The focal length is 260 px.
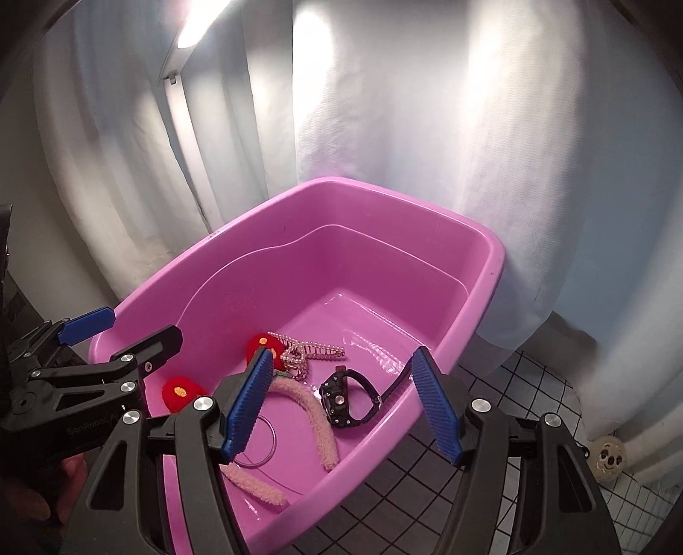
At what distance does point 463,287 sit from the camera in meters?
0.253

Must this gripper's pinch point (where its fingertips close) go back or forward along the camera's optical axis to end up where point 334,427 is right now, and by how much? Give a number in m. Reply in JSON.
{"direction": "forward", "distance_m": 0.141}

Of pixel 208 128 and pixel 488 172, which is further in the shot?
pixel 208 128

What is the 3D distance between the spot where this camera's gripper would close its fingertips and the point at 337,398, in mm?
143

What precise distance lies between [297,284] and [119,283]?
35.3cm

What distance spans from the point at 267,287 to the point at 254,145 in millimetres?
313

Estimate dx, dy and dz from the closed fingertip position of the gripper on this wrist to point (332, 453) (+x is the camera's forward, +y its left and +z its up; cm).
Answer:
(11.8, 1.3, -14.0)

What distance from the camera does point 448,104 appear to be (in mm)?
218

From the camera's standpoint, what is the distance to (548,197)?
141mm

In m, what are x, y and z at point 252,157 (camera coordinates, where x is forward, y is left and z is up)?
(0.455, 0.181, 0.267)

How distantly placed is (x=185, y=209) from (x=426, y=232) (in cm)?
40.2

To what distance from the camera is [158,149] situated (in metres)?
0.293

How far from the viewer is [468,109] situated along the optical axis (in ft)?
0.597

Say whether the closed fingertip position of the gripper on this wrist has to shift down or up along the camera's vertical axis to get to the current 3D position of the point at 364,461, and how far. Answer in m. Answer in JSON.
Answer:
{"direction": "down", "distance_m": 0.043}

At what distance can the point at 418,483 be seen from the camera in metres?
0.229

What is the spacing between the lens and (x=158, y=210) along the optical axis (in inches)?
15.18

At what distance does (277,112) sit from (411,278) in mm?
331

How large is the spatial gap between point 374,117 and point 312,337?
30.6cm

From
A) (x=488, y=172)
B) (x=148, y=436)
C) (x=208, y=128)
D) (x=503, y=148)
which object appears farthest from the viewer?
(x=208, y=128)

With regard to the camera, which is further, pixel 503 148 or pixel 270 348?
pixel 270 348

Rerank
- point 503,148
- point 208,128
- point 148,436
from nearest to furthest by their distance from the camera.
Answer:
point 148,436, point 503,148, point 208,128

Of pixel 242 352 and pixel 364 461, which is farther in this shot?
pixel 242 352

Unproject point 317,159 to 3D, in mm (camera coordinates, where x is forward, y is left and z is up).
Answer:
(295, 32, 163)

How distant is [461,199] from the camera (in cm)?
23.4

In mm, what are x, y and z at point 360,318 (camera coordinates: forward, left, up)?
(387, -26, -40)

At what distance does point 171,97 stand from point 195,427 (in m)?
0.429

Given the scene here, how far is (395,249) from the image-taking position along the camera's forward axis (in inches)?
11.99
